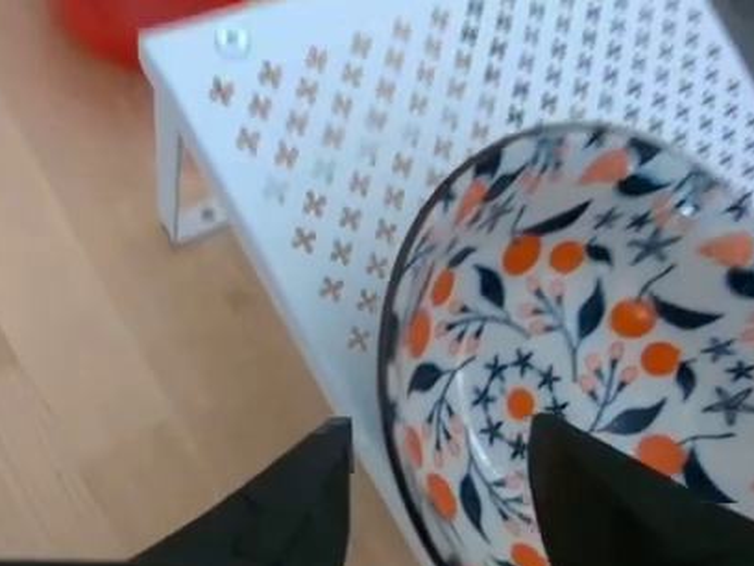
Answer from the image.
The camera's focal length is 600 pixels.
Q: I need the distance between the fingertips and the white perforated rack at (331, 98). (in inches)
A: about 4.6 inches
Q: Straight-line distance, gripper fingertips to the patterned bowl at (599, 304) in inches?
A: about 3.2 inches
